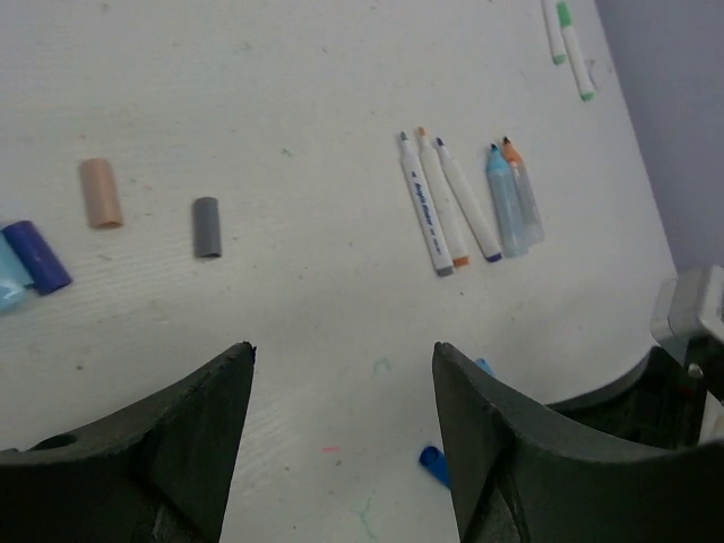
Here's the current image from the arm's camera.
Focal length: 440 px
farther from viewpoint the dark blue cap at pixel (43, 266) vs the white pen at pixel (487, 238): The white pen
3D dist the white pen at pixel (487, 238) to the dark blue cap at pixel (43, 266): 12 inches
